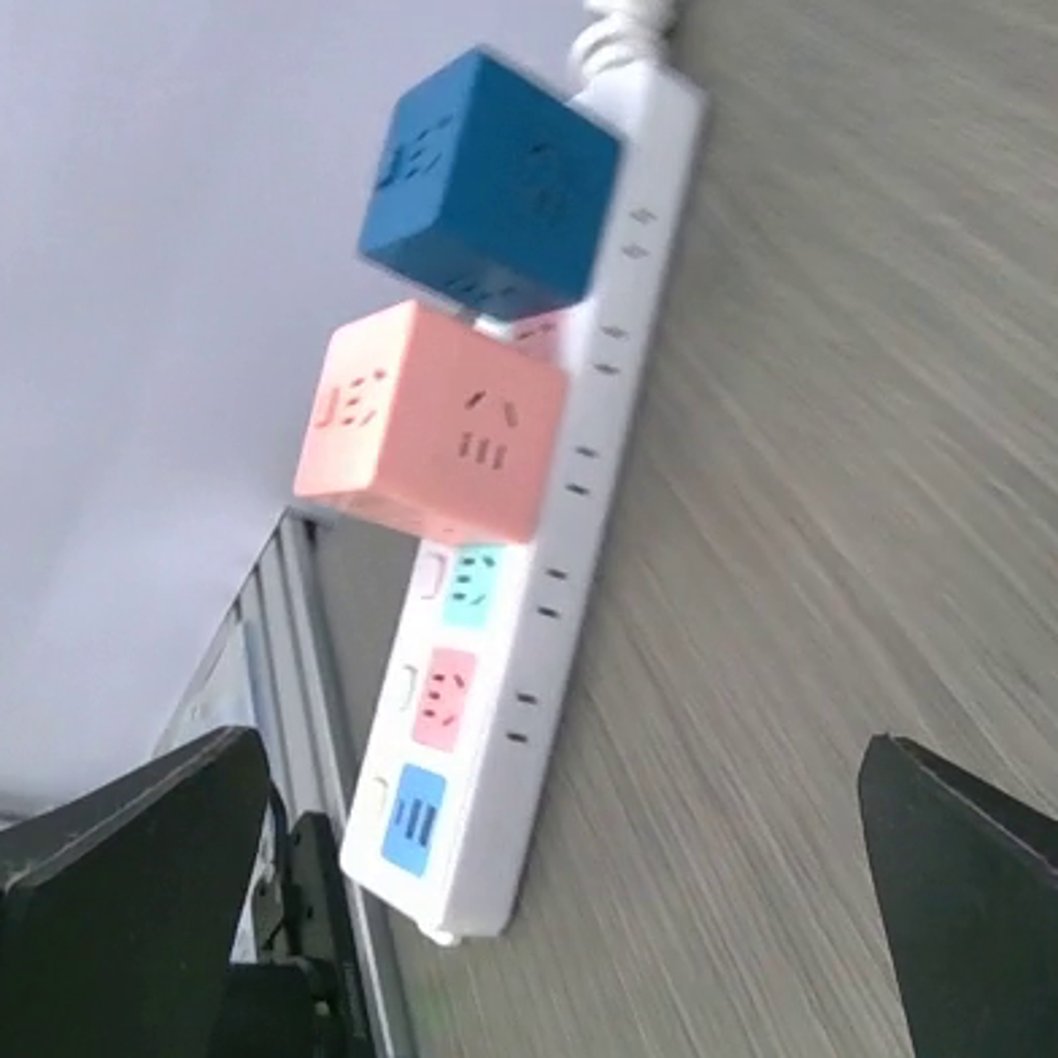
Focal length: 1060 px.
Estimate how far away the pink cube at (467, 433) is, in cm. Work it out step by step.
True span ≈ 8.1 cm
Endpoints: (315, 390), (554, 458)
Span in pixels = sqrt((554 - 315)^2 + (458 - 390)^2) = 248 px
Distance = focal length * true span / span in pixels = 1060 * 8.1 / 248 = 34.6 cm
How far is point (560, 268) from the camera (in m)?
0.339
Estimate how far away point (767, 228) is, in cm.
32.3
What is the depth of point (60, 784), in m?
0.714
